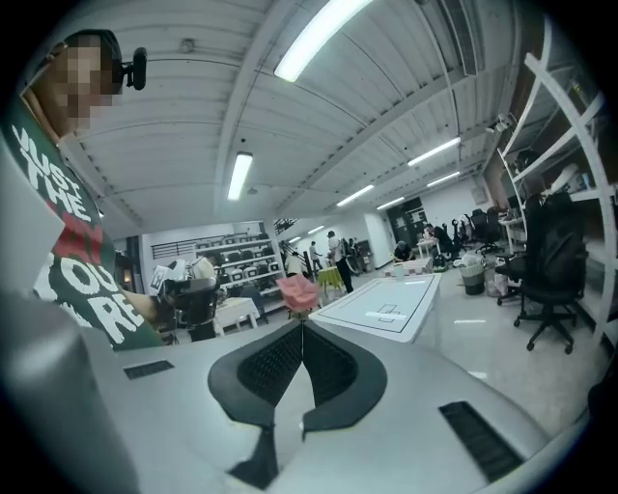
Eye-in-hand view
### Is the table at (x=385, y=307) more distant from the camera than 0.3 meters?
Yes

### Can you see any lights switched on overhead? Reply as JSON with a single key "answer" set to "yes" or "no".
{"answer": "yes"}

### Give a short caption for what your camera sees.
Fisheye view of a busy workshop

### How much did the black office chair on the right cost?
I can't tell what the chair cost from this photo.

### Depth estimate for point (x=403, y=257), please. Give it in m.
About 3.84 meters

